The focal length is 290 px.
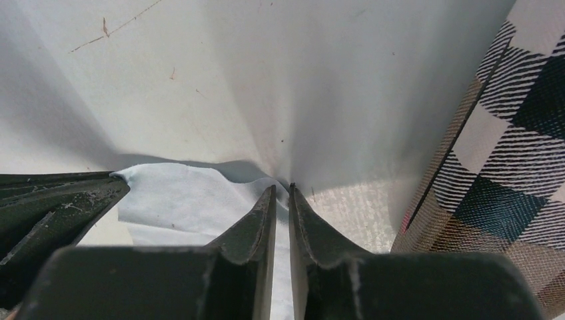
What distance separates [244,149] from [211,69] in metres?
0.04

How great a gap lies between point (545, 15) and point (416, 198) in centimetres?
7.3

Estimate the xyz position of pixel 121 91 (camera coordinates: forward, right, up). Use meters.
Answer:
(0.148, -0.085, 0.036)

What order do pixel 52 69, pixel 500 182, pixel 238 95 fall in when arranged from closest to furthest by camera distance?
1. pixel 500 182
2. pixel 238 95
3. pixel 52 69

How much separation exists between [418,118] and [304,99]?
0.05 metres

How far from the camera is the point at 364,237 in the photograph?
15.4 cm

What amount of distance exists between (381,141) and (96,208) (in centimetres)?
16.1

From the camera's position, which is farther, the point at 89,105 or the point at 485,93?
the point at 89,105

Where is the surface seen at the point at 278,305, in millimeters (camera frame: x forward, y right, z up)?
(209, -5, -106)

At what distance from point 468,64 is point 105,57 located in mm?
159

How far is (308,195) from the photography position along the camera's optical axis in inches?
5.89

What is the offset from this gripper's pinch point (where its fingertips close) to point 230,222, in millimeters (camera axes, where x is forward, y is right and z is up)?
(27, -32, -21)

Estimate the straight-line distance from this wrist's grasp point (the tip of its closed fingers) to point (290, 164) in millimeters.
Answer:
17

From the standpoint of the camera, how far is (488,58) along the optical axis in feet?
0.29

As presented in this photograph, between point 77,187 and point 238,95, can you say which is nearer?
point 238,95

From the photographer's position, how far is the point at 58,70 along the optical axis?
152mm

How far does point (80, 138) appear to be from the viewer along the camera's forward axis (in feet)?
0.57

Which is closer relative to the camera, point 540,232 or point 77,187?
point 540,232

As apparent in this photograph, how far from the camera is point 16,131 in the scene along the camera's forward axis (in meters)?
0.19

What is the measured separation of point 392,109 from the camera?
11.6 centimetres

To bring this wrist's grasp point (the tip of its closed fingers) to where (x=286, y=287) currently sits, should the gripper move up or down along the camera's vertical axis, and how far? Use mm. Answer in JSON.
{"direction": "down", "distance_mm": 69}

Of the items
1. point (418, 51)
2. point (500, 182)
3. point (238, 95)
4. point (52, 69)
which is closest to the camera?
point (500, 182)

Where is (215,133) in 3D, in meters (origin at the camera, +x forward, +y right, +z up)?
(0.145, -0.035, 0.013)

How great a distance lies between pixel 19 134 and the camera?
18.8 centimetres

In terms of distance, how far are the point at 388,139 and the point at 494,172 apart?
0.152ft

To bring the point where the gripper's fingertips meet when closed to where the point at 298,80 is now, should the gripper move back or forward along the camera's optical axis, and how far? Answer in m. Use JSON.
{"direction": "back", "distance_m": 0.030}

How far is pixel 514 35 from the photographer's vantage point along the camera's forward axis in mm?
75
